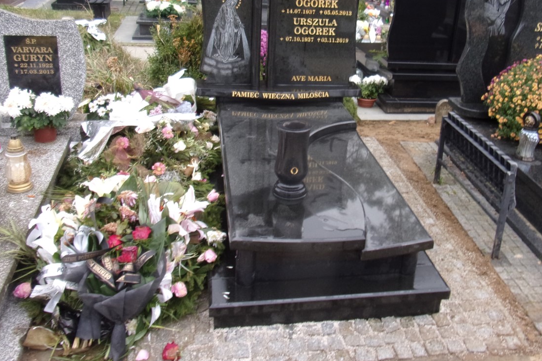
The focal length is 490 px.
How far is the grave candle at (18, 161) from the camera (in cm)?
228.2
